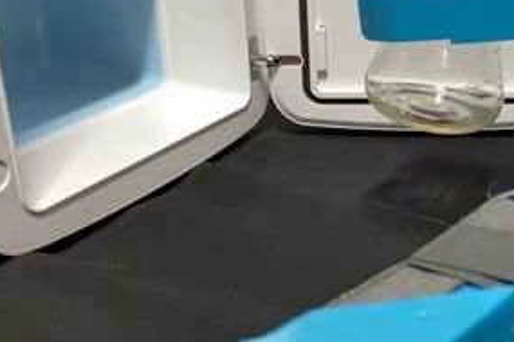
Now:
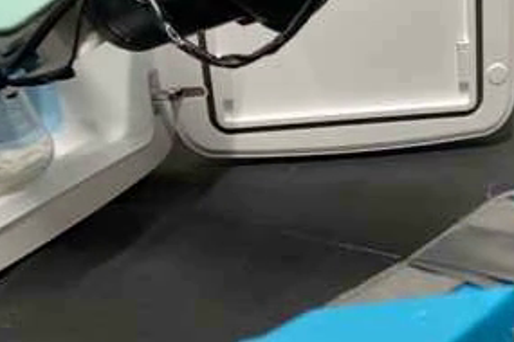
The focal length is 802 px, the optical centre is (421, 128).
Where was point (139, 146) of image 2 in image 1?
[235, 110]
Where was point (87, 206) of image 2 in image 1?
[187, 161]
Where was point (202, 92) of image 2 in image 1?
[299, 61]
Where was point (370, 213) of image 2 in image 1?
[456, 191]
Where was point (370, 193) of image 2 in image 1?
[455, 172]
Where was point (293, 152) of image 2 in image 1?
[379, 126]
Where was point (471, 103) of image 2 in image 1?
out of view
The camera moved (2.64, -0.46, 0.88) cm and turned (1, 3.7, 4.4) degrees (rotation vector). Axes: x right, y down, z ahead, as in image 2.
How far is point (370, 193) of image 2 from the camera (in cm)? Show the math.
Match in image 1: (455, 172)
Lens distortion: small
With the camera's turn undone = (455, 172) rotated by (-1, -3.7, -4.4) degrees = (407, 185)
Parallax in x = 407 - 370 = 37 px
Pixels from centre = 407 - 421 = -14 px
Depth = (focal length * move right - pixels from centre * move ahead) / parallax = (802 * 2.64 - (-14) * 0.88) / 37 = (2117.28 - (-12.32)) / 37 = 2129.6 / 37 = 57.6 cm
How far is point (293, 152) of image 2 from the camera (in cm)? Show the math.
Match in image 1: (379, 126)
Lens distortion: small
With the camera's turn undone = (379, 126) rotated by (-1, -3.7, -4.4) degrees = (327, 145)
Parallax in x = 327 - 293 = 34 px
Pixels from centre = 327 - 421 = -94 px
Depth = (focal length * move right - pixels from centre * move ahead) / parallax = (802 * 2.64 - (-94) * 0.88) / 34 = (2117.28 - (-82.72)) / 34 = 2200 / 34 = 64.7 cm
